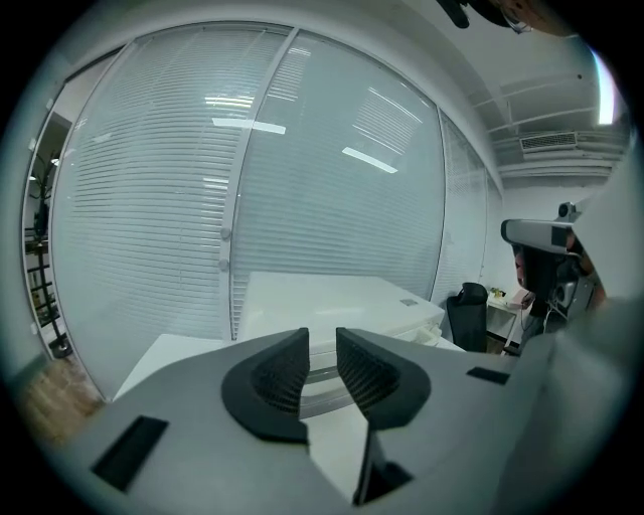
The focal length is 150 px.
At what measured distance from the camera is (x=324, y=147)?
466 millimetres

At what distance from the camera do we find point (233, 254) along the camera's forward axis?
416 millimetres

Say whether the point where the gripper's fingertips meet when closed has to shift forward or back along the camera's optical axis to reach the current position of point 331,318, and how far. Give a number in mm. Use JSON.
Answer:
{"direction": "forward", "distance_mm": 102}

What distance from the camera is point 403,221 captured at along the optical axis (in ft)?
2.060

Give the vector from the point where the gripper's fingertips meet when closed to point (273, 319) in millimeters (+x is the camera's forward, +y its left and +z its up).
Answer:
(76, 73, -30)

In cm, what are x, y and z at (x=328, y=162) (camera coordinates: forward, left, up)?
(47.9, -2.2, 32.8)

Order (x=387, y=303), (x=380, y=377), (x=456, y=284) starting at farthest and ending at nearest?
(x=456, y=284) > (x=387, y=303) > (x=380, y=377)

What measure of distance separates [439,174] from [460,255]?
23.98 inches

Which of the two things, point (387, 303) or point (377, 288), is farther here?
point (377, 288)

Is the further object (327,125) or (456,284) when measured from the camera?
(456,284)

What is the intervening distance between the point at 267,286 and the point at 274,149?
0.421 m

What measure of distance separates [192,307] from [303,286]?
0.391 meters

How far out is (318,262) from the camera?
0.517 m

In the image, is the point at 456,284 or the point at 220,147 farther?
the point at 456,284

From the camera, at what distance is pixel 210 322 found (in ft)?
1.342

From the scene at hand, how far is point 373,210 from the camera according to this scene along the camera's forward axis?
56.7 cm

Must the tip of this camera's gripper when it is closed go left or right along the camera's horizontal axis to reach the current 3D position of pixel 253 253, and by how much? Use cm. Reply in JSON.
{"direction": "left", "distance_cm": 21.9}

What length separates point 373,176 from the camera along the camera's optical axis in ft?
1.794

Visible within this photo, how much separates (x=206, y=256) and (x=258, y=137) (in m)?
0.405

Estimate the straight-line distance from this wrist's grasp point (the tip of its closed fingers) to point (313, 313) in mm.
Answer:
116

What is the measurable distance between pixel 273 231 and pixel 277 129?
348mm

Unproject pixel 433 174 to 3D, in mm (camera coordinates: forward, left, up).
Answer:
(677, -622, 459)

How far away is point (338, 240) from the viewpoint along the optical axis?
1.749 feet

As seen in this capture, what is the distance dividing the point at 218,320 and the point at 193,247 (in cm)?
24.4

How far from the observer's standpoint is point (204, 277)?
0.389 metres

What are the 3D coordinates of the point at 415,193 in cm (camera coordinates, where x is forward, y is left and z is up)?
(63.7, -44.9, 30.3)

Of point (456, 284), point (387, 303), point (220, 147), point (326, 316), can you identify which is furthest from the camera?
point (456, 284)
